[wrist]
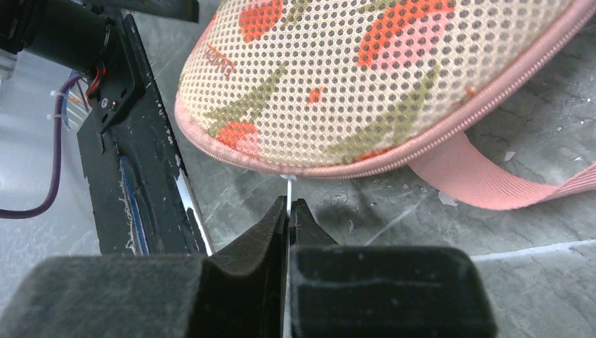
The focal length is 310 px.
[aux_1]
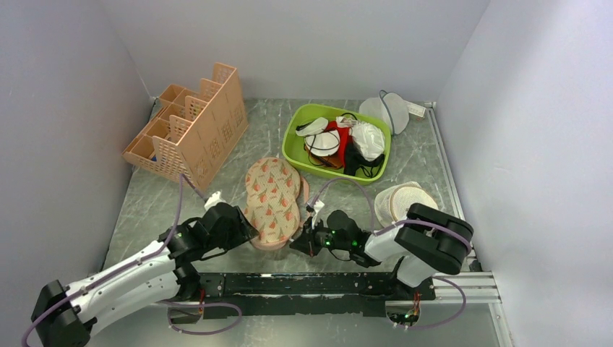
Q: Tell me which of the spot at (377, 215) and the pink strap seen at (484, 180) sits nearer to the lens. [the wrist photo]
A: It's the pink strap seen at (484, 180).
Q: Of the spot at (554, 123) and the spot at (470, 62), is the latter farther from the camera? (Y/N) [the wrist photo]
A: N.
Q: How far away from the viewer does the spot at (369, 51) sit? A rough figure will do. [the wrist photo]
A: Close to 10 centimetres.
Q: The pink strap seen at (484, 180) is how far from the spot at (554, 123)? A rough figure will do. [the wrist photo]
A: Close to 3 centimetres.
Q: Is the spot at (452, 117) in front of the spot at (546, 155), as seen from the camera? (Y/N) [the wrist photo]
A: Y.
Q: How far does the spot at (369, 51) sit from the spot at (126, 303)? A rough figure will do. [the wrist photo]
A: The distance is about 10 centimetres.
